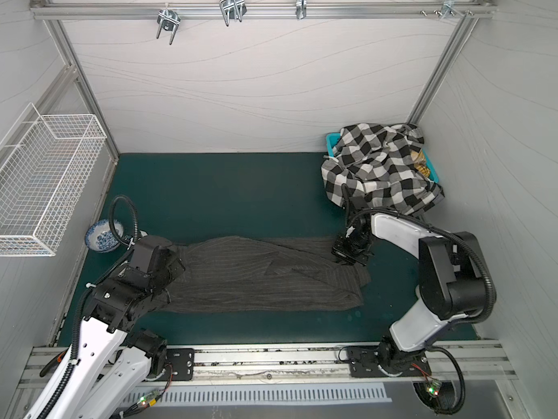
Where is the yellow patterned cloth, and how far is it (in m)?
(416, 157), 1.082 m
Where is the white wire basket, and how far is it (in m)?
(18, 205), 0.687 m
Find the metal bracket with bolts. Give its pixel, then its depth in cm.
(446, 7), 79.1 cm
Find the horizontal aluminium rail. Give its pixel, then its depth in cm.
(39, 10), 79.2 cm
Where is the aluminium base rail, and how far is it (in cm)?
(273, 364), 76.3 cm
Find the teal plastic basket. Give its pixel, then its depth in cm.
(332, 140), 116.8 cm
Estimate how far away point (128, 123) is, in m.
1.16
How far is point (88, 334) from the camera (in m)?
0.46
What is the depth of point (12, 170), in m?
0.68
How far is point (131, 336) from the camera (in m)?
0.66
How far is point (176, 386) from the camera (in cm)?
73.0
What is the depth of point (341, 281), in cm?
88.7
